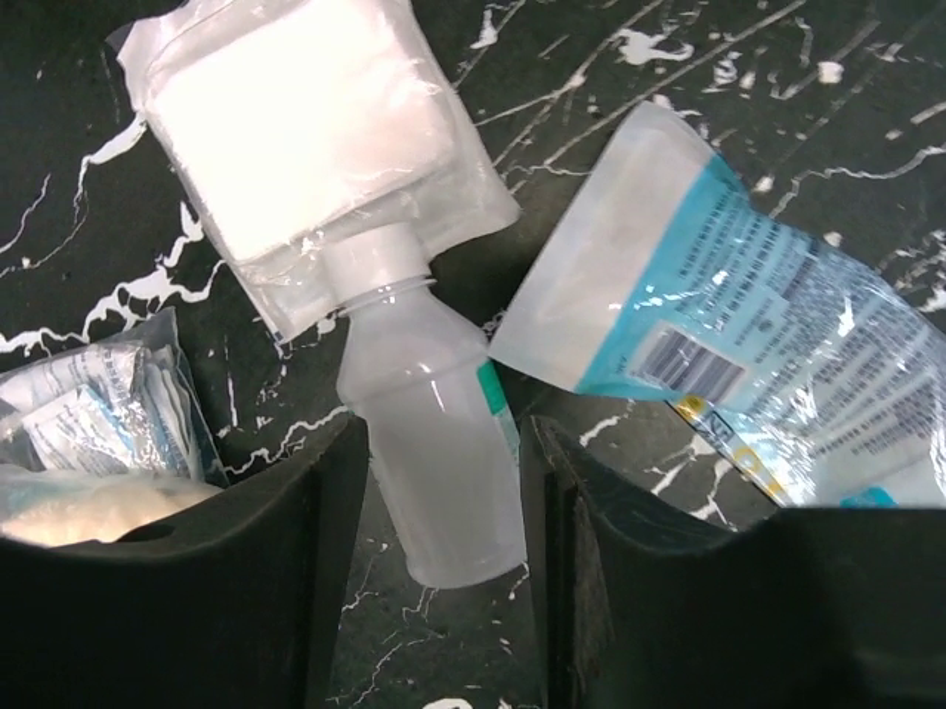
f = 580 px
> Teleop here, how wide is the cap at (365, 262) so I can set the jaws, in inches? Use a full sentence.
The span of the cap at (365, 262) from edge to edge is 0.6 inches.
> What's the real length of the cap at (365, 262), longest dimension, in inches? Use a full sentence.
The true length of the cap at (365, 262), not its pixel size, is 1.1 inches.
